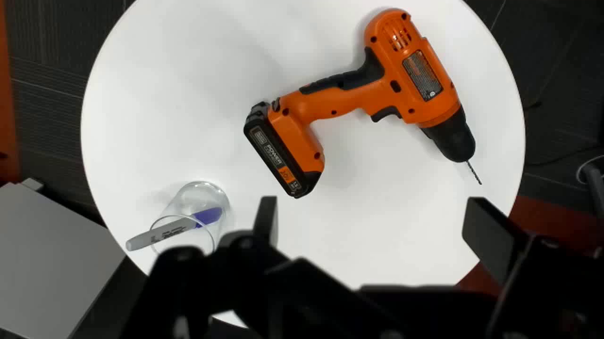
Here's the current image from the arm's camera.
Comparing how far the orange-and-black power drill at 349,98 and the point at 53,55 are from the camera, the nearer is the orange-and-black power drill at 349,98.
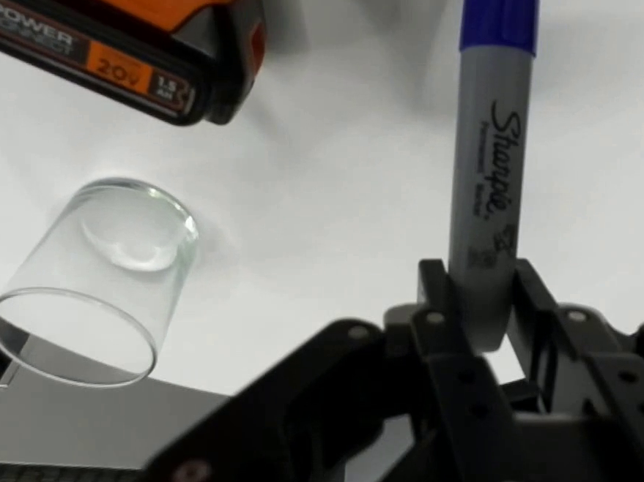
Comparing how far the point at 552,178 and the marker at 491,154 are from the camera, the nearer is the marker at 491,154.
